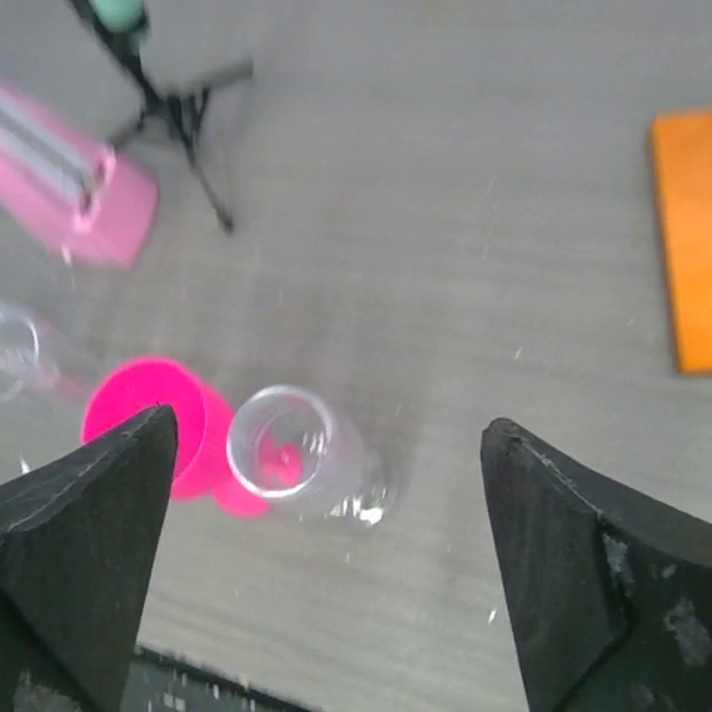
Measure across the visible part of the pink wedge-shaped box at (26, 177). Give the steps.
Physical span ≈ 9.2 cm
Endpoints: (7, 209), (62, 121)
Span in the image = √((62 - 7)² + (209 - 121)²) = 104 px
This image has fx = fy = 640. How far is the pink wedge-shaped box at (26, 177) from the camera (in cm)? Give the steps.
Depth = focal length · physical span / span in the image = 640 · 9.2 / 104 = 56.6 cm
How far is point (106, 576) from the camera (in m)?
0.109
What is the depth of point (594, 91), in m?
0.552
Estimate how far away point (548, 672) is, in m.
0.105
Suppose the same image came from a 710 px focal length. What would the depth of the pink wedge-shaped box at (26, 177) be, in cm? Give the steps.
Depth = focal length · physical span / span in the image = 710 · 9.2 / 104 = 62.8 cm
